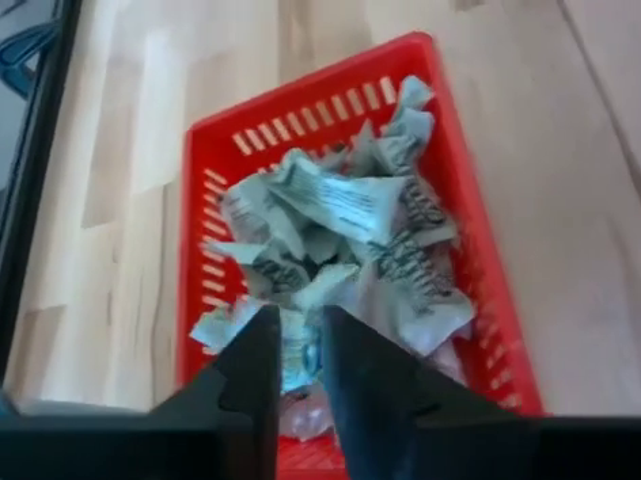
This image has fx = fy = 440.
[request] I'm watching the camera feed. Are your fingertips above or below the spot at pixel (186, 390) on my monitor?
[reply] above
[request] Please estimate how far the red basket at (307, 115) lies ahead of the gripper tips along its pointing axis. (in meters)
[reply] 0.107 meters
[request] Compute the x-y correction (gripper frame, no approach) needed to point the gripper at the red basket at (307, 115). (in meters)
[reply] right: 0.010 meters / up: 0.044 meters
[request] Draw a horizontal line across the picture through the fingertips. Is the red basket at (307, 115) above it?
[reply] yes
